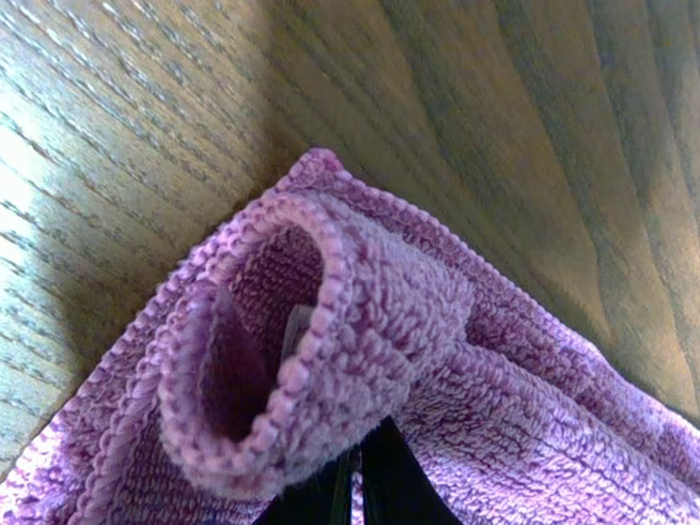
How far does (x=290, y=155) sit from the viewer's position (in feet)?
0.24

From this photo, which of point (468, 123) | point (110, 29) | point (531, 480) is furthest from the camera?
point (531, 480)

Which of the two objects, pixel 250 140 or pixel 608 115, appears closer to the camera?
pixel 250 140

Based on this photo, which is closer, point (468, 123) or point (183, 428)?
point (183, 428)

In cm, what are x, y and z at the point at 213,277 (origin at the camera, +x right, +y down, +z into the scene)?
(-2.1, 0.2, 7.4)

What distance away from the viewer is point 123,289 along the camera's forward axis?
0.238 feet

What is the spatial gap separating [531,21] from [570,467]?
101 millimetres

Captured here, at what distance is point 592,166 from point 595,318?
42 mm

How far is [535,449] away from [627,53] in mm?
87

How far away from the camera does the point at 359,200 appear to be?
0.261ft

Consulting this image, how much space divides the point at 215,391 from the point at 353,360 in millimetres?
21

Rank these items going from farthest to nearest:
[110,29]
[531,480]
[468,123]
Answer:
[531,480] > [468,123] > [110,29]

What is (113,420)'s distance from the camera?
0.248ft

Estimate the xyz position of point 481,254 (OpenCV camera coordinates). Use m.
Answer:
(0.027, -0.002, 0.098)

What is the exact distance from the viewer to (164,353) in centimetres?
7.4

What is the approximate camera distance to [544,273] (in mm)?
108

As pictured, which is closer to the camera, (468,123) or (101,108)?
(101,108)

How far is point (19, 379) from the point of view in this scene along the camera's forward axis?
0.235 ft

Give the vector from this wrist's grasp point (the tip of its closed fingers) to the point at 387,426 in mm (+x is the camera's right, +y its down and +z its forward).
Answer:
(8, -6, -13)

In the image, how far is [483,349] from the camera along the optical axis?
0.10 m

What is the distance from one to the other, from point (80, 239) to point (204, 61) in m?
0.03

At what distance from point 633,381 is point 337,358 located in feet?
0.39

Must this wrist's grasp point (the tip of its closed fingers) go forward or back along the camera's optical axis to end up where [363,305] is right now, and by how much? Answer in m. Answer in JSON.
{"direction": "back", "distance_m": 0.030}

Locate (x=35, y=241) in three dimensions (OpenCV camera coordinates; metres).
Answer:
(-0.044, -0.003, 0.065)

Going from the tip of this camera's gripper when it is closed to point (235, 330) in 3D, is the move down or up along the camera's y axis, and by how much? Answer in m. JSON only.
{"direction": "up", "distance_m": 0.023}

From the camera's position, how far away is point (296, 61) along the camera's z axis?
0.07m

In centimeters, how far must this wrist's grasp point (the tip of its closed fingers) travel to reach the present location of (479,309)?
3.8
